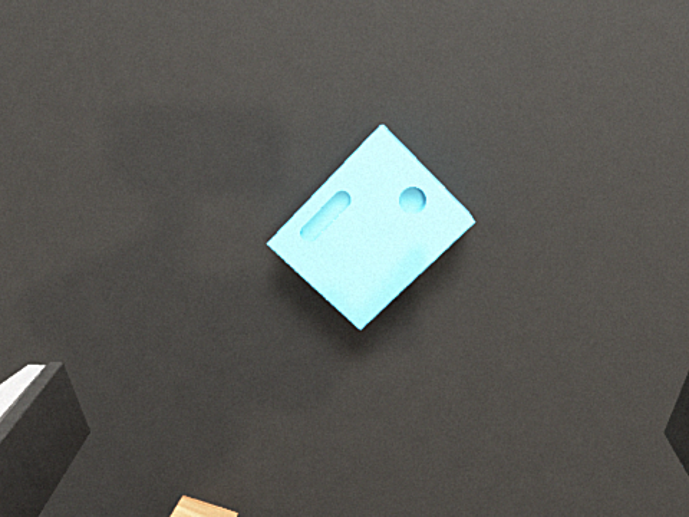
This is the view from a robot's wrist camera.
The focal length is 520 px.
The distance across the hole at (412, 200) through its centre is 1.1 centimetres.
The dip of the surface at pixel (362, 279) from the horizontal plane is 0 degrees.
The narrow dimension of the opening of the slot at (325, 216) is 0.7 centimetres.
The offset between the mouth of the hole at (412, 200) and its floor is 0.5 centimetres.
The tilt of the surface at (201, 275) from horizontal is 0 degrees.
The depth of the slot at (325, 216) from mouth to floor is 0.4 centimetres.
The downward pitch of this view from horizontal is 73 degrees.
